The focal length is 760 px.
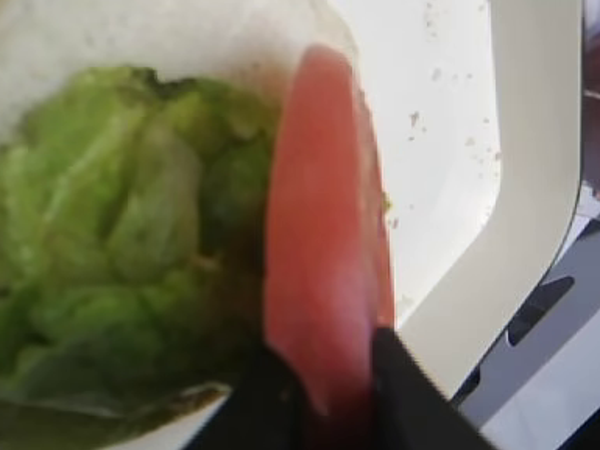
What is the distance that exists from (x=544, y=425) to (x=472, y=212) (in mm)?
305

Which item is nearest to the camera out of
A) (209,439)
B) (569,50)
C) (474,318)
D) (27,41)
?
(209,439)

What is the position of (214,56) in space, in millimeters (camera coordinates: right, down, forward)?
(-14, -28, 127)

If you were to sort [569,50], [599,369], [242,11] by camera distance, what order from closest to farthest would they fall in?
[242,11], [569,50], [599,369]

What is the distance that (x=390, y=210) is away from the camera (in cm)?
21.0

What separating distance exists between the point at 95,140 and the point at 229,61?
30 millimetres

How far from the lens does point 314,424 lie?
0.310 feet

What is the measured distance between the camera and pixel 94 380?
10.4cm

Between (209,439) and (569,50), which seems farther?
(569,50)

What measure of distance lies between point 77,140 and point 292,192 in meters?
0.033

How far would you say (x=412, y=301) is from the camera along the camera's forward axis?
238 millimetres

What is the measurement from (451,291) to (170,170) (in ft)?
0.495

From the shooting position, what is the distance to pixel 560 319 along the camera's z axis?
0.437m

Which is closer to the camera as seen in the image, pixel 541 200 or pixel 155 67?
pixel 155 67

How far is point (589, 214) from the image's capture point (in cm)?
26.7

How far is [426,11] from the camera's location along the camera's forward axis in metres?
0.192

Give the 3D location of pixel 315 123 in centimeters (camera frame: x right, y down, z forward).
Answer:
(0.2, -1.4, 10.2)

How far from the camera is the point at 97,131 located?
0.364ft

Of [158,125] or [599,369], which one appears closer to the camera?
[158,125]

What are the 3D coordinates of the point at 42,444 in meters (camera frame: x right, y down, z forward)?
(-0.038, 0.032, 0.116)

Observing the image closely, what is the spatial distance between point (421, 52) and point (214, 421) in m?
0.134

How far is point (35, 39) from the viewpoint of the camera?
105 millimetres
